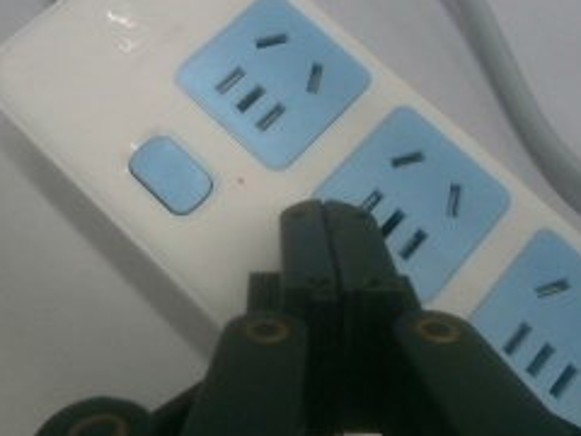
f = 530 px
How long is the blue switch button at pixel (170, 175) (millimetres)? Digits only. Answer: 18
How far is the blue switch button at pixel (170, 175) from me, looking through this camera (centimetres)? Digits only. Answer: 11.3
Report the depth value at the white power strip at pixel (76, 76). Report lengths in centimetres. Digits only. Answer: 11.7
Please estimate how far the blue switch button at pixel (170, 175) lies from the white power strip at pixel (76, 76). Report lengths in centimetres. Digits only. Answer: 3.2
